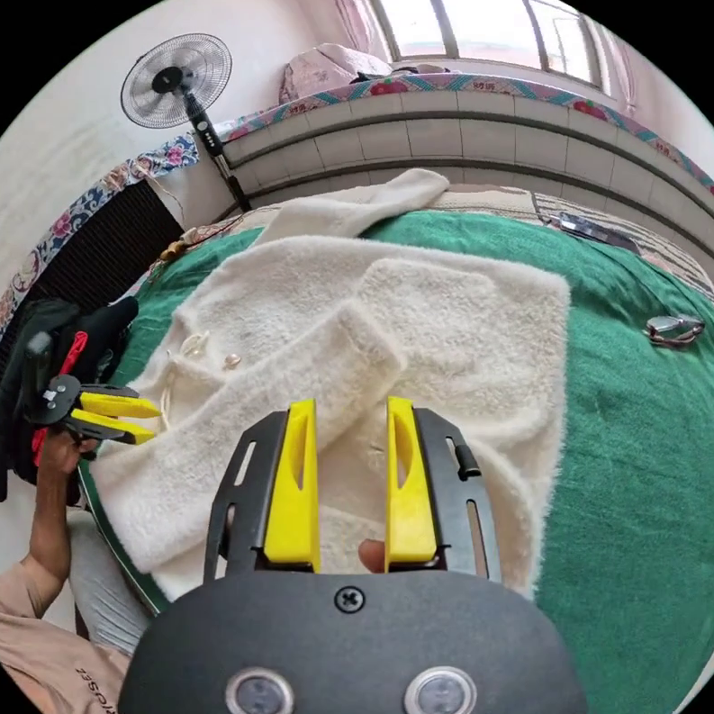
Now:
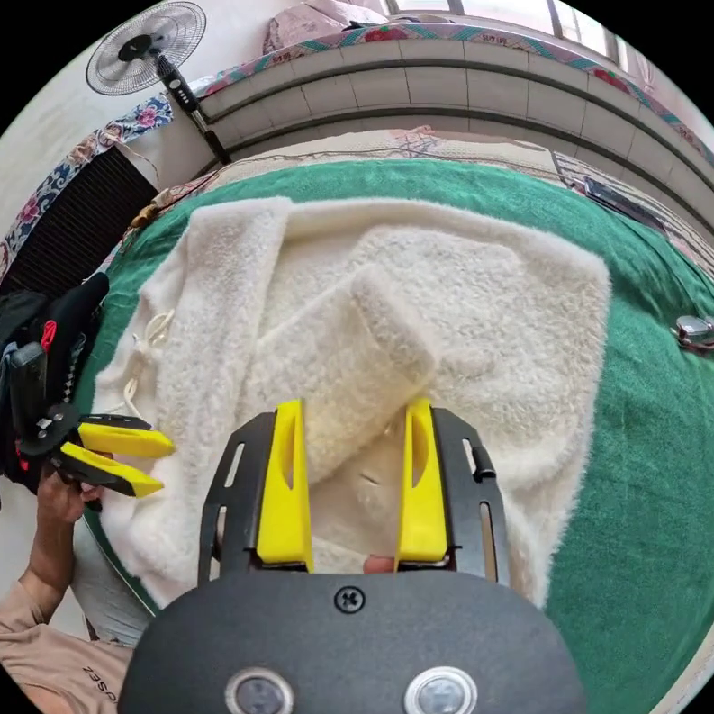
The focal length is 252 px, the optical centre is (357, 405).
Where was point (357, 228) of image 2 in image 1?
[361, 266]
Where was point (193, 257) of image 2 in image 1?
[221, 287]
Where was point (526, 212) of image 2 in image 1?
[503, 249]
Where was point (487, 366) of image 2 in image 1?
[469, 364]
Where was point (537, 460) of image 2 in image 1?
[516, 426]
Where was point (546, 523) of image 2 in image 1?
[532, 488]
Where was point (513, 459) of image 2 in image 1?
[496, 429]
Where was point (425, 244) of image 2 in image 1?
[418, 277]
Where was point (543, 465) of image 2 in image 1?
[521, 428]
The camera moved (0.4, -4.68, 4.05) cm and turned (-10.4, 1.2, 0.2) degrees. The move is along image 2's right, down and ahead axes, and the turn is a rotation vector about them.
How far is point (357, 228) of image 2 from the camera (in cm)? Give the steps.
Match in image 1: (361, 266)
Lens distortion: too large to triangulate
Depth ≈ 21.8 cm
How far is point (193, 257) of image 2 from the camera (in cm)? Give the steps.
Match in image 1: (221, 287)
Lens distortion: too large to triangulate
Depth ≈ 28.1 cm
